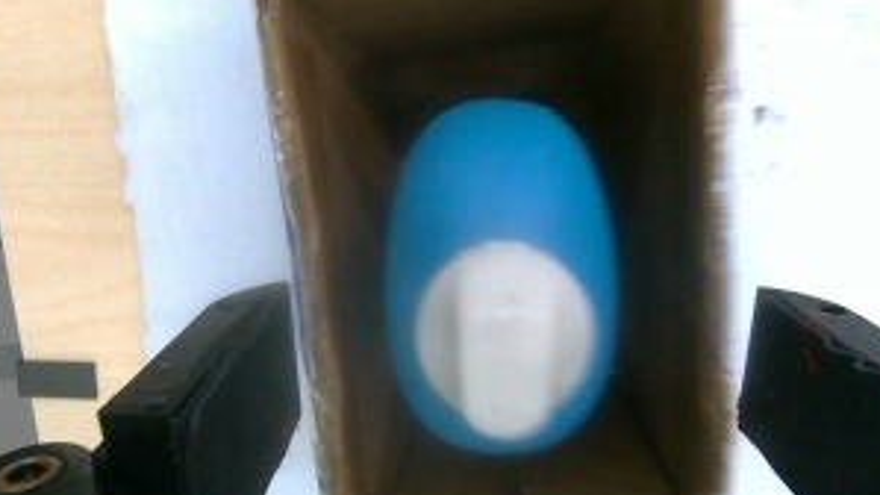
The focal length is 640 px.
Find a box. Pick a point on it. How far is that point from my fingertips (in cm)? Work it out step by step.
Where the fingertips would meet: at (511, 323), depth ≈ 11.4 cm
Box: at (401, 30), depth ≈ 21.3 cm
Forward = object depth − fingertip depth = 21.3 − 11.4 = 9.9 cm
Right of the fingertips ≈ -2.8 cm
Down from the fingertips ≈ -9.1 cm
Distance = √(forward² + right² + down²) = √(9.9² + (-2.8)² + (-9.1)²) = 13.7 cm
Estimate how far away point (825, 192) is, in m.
0.304
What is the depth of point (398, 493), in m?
0.188
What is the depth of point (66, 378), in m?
0.361
